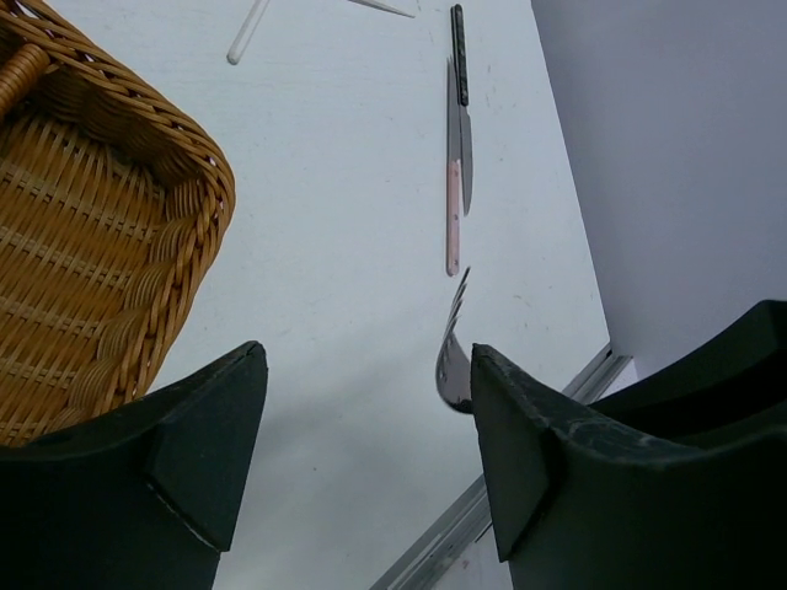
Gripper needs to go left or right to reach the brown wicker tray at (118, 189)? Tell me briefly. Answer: Left, judging by the image.
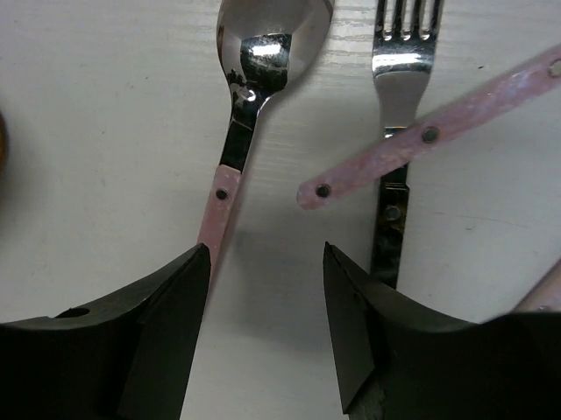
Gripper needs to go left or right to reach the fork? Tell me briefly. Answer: Right, judging by the image.
